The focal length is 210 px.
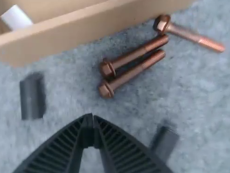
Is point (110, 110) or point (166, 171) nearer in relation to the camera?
point (166, 171)

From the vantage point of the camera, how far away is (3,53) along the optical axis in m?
0.148

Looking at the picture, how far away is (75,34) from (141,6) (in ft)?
0.188

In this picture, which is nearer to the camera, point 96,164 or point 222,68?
point 96,164

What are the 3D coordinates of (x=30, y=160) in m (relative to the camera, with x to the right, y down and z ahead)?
(-0.035, 0.030, 0.086)

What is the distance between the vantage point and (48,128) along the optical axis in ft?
0.634

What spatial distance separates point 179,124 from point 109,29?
0.374 feet

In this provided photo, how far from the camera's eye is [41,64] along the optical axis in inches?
7.81

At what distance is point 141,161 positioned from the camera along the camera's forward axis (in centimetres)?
8.8

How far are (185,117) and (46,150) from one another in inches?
6.11

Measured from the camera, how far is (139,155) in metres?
0.091

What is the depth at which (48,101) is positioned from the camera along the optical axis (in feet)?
0.642

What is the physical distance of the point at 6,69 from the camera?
194 mm

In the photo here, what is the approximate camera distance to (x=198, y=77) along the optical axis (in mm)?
219

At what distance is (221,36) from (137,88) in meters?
0.108

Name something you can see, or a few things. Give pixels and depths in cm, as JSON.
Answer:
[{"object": "cardboard box", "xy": [96, 19], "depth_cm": 15.6}]

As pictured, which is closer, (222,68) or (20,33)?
(20,33)

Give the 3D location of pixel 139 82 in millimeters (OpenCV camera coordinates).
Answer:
(24, -4, 209)
